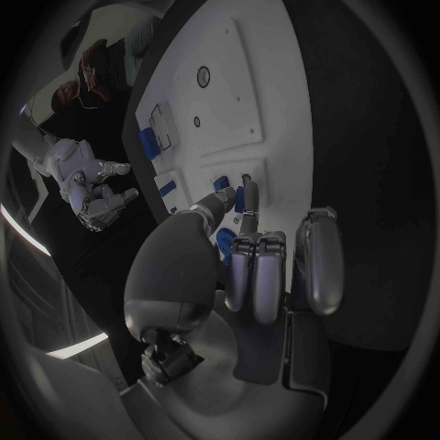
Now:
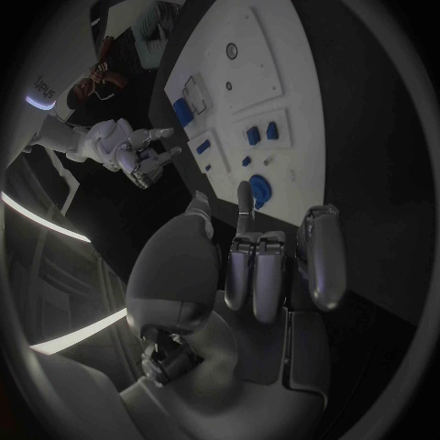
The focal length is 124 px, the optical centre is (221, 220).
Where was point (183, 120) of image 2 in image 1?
[150, 153]
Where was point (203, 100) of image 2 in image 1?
[168, 135]
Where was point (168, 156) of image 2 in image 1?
[121, 200]
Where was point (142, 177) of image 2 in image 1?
[91, 221]
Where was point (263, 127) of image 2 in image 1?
[235, 179]
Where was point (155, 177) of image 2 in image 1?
[109, 220]
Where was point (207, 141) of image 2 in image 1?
[173, 182]
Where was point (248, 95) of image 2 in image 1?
[219, 137]
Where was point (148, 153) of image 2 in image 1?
[101, 190]
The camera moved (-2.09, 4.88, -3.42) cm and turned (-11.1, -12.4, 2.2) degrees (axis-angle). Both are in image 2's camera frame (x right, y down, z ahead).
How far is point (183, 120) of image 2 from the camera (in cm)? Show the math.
Same point in image 1: (150, 153)
Lens distortion: too large to triangulate
Depth ~ 28.6 cm
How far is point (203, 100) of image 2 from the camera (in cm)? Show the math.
Same point in image 1: (168, 135)
Lens distortion: too large to triangulate
Depth ~ 21.3 cm
